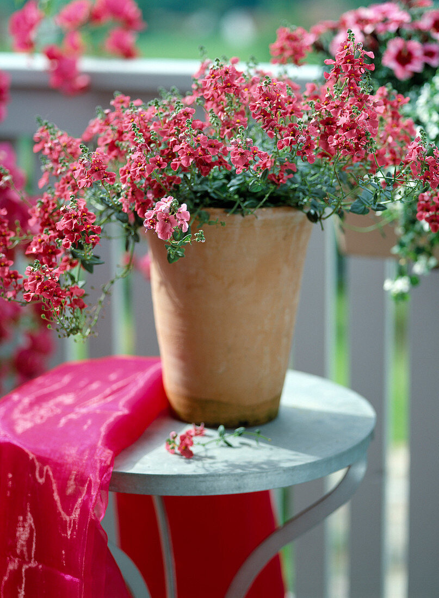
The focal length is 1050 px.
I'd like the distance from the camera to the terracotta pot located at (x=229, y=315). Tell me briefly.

47.7 in.

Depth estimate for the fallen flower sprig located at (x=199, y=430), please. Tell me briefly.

48.1 in.

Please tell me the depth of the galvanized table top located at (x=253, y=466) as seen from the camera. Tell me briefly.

Estimated at 45.9 in.

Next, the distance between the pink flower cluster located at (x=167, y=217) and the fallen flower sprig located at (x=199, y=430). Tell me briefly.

Estimated: 11.2 in.

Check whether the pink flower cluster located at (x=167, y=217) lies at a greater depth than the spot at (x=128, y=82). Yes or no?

No

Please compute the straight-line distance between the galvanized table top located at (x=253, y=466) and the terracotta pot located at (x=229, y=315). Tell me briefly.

Roughly 6.9 in in a straight line.

